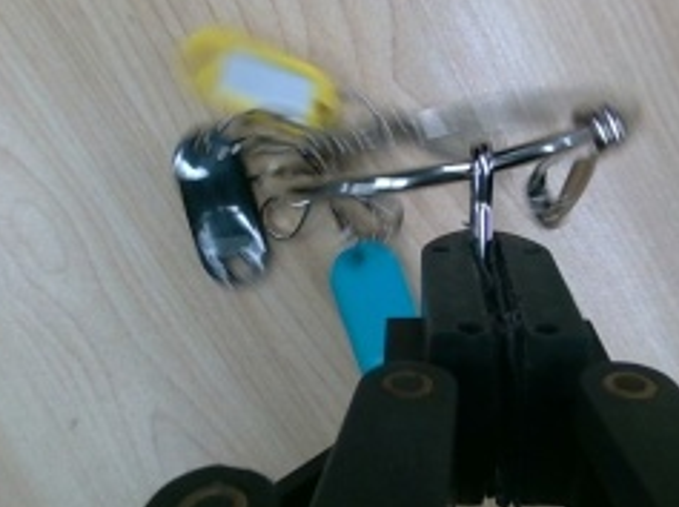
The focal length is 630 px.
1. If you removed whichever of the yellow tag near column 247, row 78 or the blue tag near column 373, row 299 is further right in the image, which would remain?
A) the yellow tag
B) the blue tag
A)
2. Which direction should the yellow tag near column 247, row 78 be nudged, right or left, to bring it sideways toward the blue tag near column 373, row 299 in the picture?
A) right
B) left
A)
